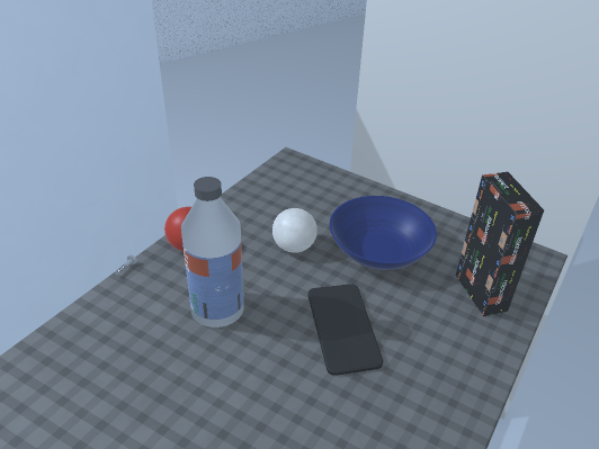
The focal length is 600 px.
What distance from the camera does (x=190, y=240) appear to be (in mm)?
711

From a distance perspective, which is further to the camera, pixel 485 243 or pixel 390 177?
pixel 390 177

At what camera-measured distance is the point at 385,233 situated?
0.95 m

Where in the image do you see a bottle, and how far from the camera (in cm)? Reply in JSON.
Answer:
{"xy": [213, 257], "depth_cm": 71.9}

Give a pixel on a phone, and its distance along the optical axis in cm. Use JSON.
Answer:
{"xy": [343, 330], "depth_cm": 78.3}

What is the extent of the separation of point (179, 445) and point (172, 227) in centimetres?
31.6

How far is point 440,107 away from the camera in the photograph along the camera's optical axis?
1.27 m

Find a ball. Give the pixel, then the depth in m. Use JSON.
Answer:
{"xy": [294, 230], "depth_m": 0.870}

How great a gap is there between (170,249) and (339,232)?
251 millimetres

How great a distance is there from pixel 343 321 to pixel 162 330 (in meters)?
0.23

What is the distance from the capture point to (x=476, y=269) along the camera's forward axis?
2.677 feet

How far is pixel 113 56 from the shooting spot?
1143 millimetres

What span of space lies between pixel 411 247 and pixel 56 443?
53.6 cm

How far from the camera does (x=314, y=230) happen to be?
0.89m

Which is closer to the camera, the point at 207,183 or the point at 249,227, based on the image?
the point at 207,183

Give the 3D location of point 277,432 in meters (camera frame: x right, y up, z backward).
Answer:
(-0.024, -0.234, -0.673)

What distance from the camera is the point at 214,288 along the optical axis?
75.1cm

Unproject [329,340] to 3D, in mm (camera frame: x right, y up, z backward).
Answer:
(39, -149, -769)

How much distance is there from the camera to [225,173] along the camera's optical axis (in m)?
2.60

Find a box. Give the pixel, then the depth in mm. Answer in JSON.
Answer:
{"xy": [498, 242], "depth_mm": 752}
